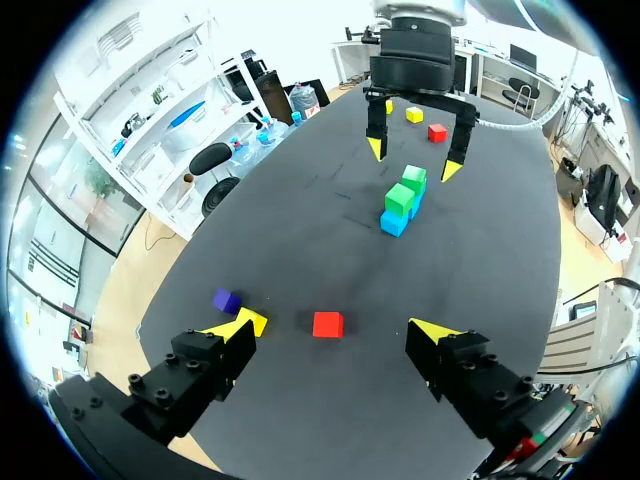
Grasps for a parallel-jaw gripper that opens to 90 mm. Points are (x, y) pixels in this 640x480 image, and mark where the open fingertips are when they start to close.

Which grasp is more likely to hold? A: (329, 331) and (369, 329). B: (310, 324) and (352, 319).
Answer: B

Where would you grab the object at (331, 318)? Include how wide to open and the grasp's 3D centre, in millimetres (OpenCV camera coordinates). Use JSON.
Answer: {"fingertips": [[311, 326], [351, 326]], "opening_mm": 51, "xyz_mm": [1, 103, 250]}

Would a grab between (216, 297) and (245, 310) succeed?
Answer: Yes

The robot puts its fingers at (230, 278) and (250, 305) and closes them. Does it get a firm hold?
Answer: No

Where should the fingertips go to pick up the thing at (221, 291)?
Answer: [[211, 305], [251, 299]]

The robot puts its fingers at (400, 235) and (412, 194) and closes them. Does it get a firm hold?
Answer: No

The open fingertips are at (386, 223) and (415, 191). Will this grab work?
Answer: No

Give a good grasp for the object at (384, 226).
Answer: [[381, 203], [413, 219]]

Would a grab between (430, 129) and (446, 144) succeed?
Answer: Yes

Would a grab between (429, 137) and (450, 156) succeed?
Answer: No

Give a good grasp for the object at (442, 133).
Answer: [[426, 128], [446, 145]]

